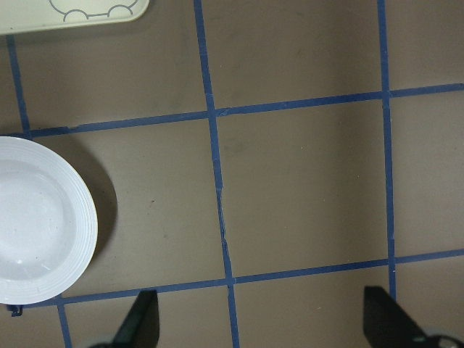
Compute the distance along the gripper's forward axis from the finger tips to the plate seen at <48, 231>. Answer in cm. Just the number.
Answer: 30
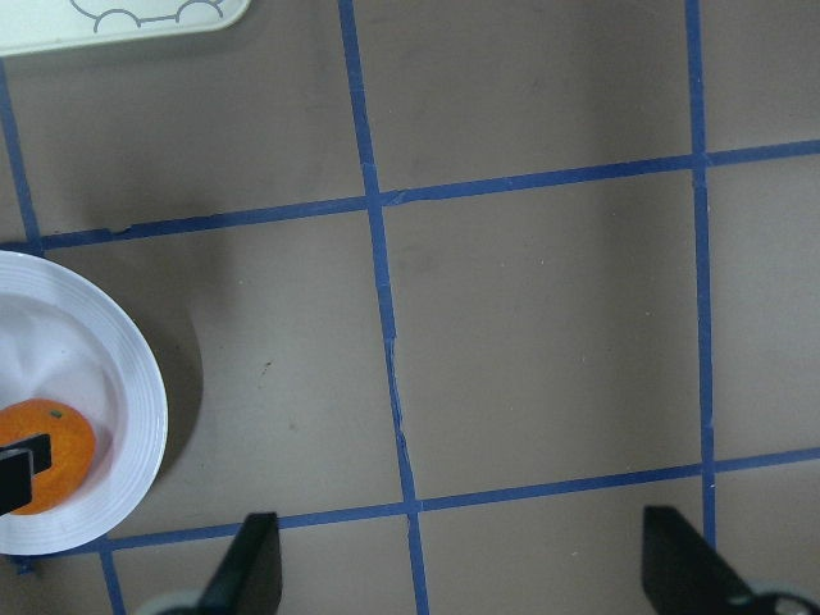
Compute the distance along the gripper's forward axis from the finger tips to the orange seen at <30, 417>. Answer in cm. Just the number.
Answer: 24
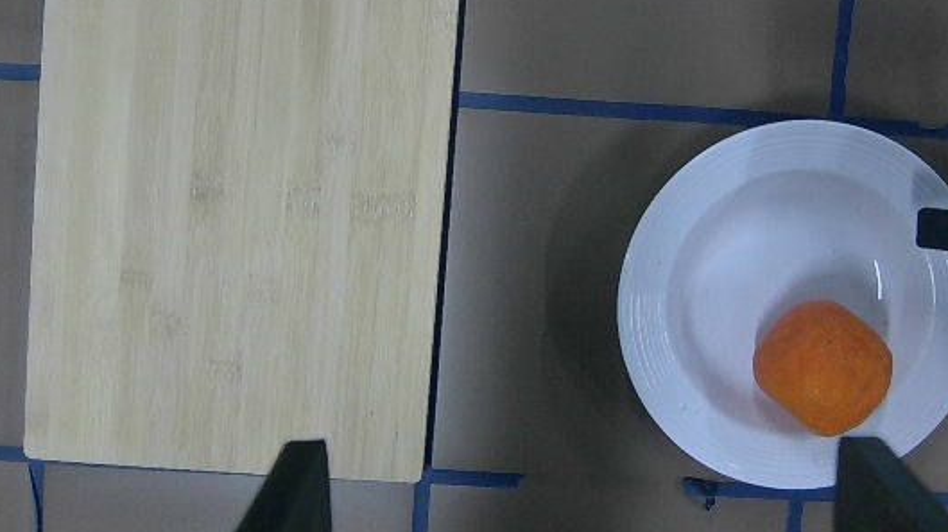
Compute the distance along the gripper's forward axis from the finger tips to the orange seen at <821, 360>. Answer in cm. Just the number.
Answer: 30
